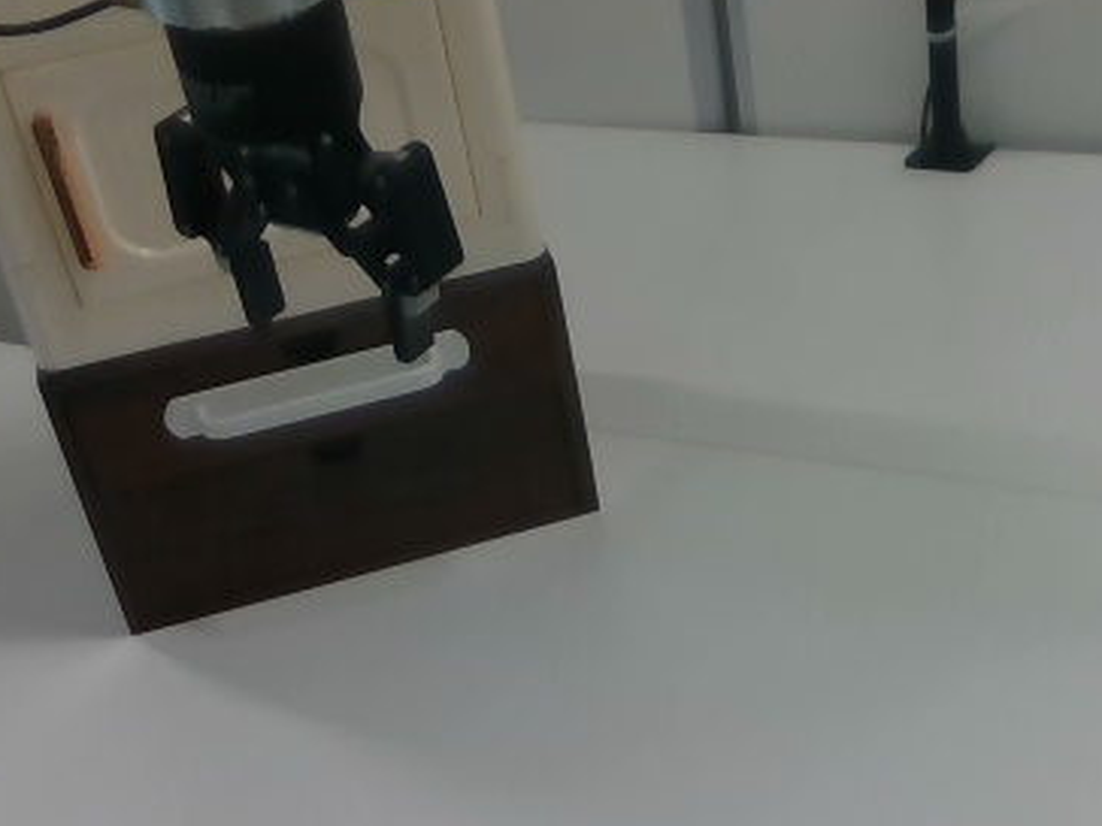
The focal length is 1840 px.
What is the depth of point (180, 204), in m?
0.864
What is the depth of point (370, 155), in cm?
79.7
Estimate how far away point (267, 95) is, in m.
0.766
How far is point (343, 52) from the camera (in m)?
0.783
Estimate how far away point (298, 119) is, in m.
0.775
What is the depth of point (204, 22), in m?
0.740
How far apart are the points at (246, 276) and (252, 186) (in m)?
0.069
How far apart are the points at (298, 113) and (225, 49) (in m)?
0.039
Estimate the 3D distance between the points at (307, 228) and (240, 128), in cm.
6.5
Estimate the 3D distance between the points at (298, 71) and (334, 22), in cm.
2.7
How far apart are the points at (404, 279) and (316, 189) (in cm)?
5.4
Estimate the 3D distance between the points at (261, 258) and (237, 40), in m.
0.142
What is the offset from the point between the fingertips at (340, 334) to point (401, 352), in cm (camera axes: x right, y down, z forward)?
3.4, 1.2, -3.3
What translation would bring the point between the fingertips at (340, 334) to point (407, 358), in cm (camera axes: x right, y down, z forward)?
3.7, 1.5, -3.1
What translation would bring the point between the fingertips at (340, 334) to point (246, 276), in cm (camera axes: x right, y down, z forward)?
-4.5, -2.7, -0.1
